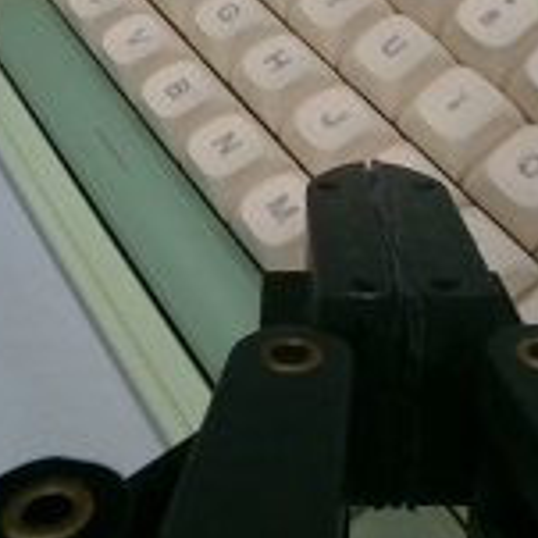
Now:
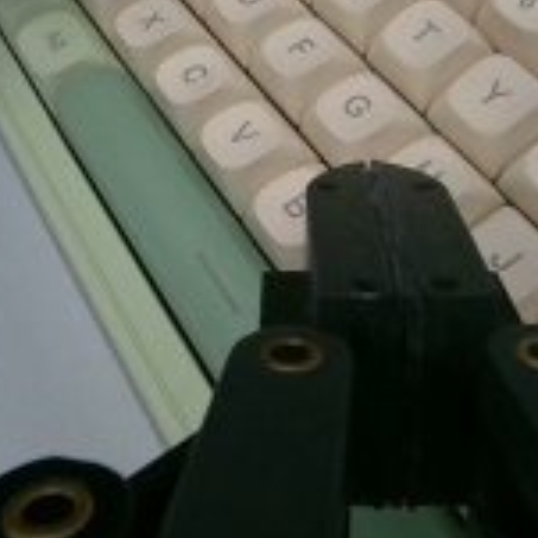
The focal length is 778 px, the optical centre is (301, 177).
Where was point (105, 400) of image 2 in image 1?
[30, 269]
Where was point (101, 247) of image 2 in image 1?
[22, 135]
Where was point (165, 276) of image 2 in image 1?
[73, 149]
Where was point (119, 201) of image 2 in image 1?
[37, 97]
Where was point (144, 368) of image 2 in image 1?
[55, 222]
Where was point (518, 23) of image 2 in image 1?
out of view
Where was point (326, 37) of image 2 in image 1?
out of view
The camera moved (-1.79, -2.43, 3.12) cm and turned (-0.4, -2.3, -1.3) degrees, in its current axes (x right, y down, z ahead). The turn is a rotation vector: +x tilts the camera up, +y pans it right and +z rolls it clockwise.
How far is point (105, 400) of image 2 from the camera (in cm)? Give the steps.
Match in image 1: (30, 269)
Lens distortion: small
With the camera's turn undone = (30, 269) rotated by (0.4, 2.3, 1.3) degrees = (63, 257)
Shift in y = 257 − 400 = -143 px
Pixels from centre = 257 − 177 = 80 px
Depth = (focal length × move down − pixels from centre × move ahead) ÷ shift = (778 × (-2.43) − 80 × 3.12) ÷ (-143) = (-1890.54 − 249.6) ÷ (-143) = -2140.14 ÷ (-143) = 15.0 cm
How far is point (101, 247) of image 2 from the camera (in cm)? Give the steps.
Match in image 1: (22, 135)
Lens distortion: small
With the camera's turn undone = (22, 135) rotated by (0.4, 2.3, 1.3) degrees = (58, 124)
Shift in y = 124 − 247 = -123 px
Pixels from centre = 124 − 177 = -53 px
Depth = (focal length × move down − pixels from centre × move ahead) ÷ shift = (778 × (-2.43) − (-53) × 3.12) ÷ (-123) = (-1890.54 − (-165.36)) ÷ (-123) = -1725.18 ÷ (-123) = 14.0 cm
